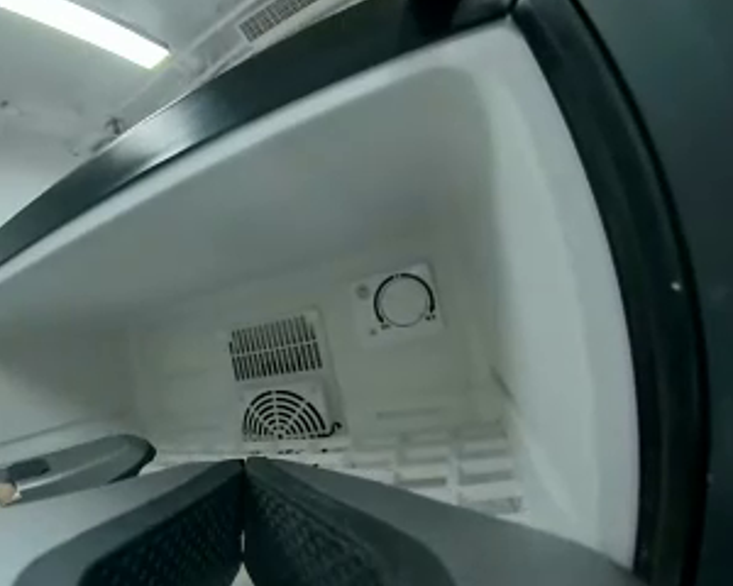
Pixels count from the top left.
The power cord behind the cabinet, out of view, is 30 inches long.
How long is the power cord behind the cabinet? The power cord is 30 inches long.
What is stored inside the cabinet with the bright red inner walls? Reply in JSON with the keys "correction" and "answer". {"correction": "The inner walls are white, not bright red.", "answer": "No stored goods can be seen inside the cabinet."}
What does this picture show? A gripper's dark fingers point into a white cabinet interior, like that of a fridge, with vents and a round dial on the back wall.
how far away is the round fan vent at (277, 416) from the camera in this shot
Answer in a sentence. That's 31.0 centimeters.
